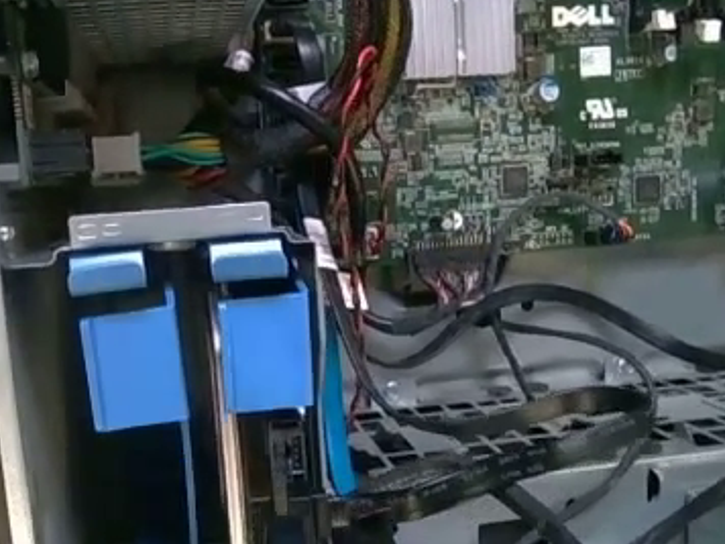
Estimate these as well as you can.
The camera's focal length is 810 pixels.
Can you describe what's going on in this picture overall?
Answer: This is a view inside an opened computer case. A green circuit board with a silver heatsink sits at the upper right, and a metal bay with bright blue parts is on the left. Black cables and bundles of coloured wires run between them over the grey metal chassis.
In this image, which is closer: the board at pixel x=569, y=68 or the spot at pixel x=267, y=349?
Answer: spot at pixel x=267, y=349
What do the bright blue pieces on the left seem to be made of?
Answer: They look like they are made of plastic.
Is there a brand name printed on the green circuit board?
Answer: Yes, the word DELL is printed on it in white.
